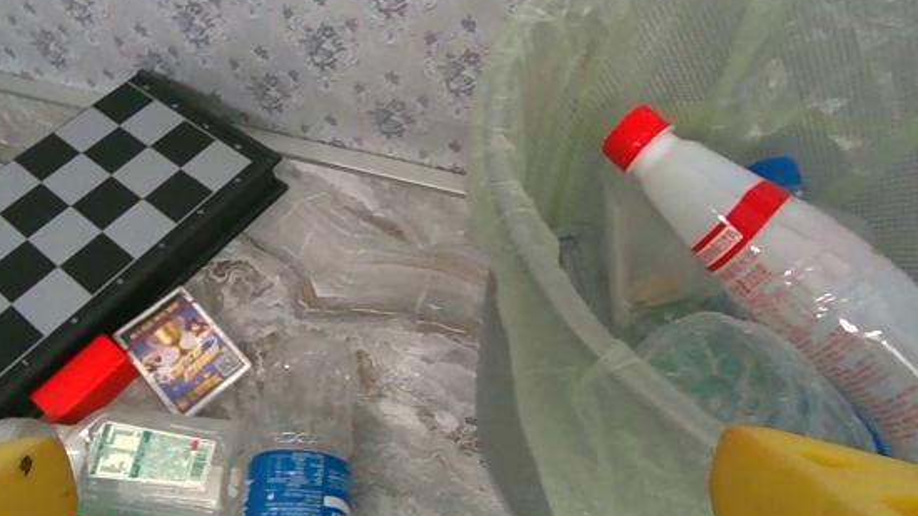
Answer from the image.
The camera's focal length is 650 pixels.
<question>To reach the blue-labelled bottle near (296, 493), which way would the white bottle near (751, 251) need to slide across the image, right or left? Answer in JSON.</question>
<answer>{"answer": "left"}</answer>
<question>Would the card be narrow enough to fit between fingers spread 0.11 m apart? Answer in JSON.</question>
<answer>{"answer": true}</answer>
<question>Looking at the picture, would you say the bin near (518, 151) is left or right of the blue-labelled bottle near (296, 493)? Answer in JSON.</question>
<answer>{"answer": "right"}</answer>
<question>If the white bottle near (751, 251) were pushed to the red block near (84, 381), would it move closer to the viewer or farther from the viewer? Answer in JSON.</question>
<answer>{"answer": "farther"}</answer>
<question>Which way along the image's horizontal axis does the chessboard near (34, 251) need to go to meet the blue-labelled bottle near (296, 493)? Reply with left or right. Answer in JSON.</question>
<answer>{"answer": "right"}</answer>
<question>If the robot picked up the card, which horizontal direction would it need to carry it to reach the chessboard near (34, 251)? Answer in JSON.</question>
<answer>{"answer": "left"}</answer>
